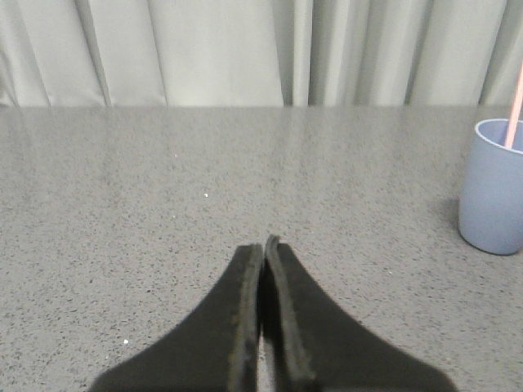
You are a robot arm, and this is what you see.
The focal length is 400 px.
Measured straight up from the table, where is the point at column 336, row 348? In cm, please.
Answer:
17.7
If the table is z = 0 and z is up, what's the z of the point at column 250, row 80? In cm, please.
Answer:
4.4
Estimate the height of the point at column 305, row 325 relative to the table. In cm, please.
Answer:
17.4
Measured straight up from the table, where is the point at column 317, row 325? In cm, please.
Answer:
17.4
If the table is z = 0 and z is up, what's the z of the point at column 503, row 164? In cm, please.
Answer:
9.1
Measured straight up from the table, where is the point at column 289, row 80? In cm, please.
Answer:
3.9
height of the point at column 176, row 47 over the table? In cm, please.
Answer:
9.2
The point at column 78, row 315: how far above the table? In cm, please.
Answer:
0.0
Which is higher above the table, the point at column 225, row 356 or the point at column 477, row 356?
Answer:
point at column 225, row 356
